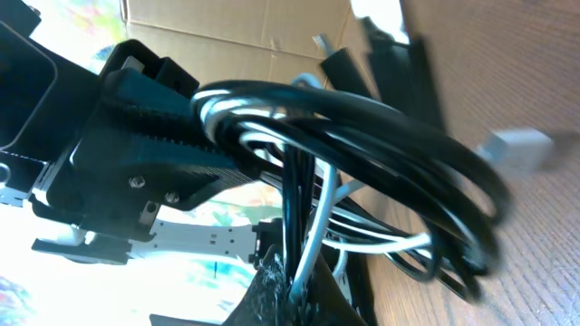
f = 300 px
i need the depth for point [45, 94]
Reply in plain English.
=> Along the camera's viewing axis, point [45, 94] is 4.6 in out.
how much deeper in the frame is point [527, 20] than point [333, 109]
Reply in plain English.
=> The distance from the camera to point [527, 20] exceeds that to point [333, 109] by 6.2 in.
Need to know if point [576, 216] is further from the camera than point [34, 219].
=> yes
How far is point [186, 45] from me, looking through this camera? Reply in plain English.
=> From the viewpoint of this photo, point [186, 45] is 33.7 in away.
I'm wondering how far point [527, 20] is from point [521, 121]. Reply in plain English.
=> Taking depth into account, point [521, 121] and point [527, 20] are 3.3 in apart.
